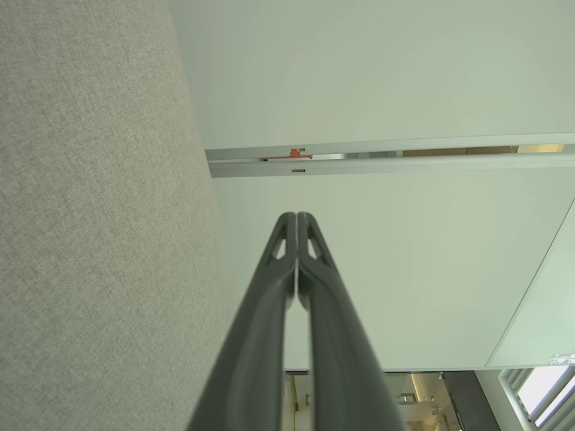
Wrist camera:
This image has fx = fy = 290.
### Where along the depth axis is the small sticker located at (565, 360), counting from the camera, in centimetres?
From the lens, the small sticker located at (565, 360) is about 111.2 cm away.

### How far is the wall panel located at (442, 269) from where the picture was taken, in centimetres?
Looking through the camera, the wall panel located at (442, 269) is about 90.7 cm away.

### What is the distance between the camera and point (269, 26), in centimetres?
The z-distance from the camera to point (269, 26) is 57.6 cm.

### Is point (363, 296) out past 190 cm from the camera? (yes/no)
no

